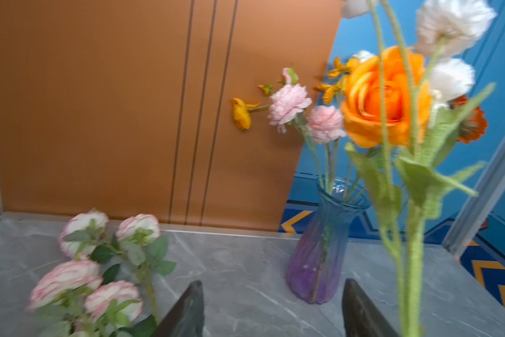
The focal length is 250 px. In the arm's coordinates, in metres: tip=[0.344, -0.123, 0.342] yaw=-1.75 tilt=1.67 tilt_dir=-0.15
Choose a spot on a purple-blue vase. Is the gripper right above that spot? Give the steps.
Purple-blue vase: pixel (318, 253)
Spot straight below the gripper: below the image
Error right in the image ≈ 0.153 m
Error up in the image ≈ 0.301 m
Image right, in the arm's axes = (cos(yaw), sin(yaw)) = (cos(-1.75), sin(-1.75)) = (-0.178, -0.984)
Image up, in the arm's axes = (-sin(yaw), cos(yaw)) = (0.984, -0.178)
Move = error right × image right + error up × image up = 0.153 × (-0.178, -0.984) + 0.301 × (0.984, -0.178) = (0.269, -0.204) m
Target = tip + move = (0.344, -0.123) + (0.269, -0.204) = (0.613, -0.327) m
Distance to move = √(0.269² + (-0.204)²) = 0.338 m
Lined up (within 0.02 m)? 0.338 ≥ 0.02, so no
